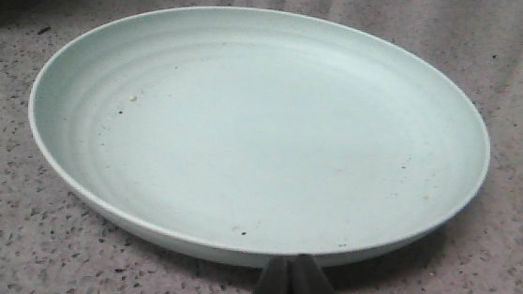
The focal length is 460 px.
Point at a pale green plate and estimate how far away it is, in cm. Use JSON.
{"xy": [256, 120], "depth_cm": 23.8}
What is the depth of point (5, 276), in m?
0.15
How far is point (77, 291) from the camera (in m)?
0.15
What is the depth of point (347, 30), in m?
0.29
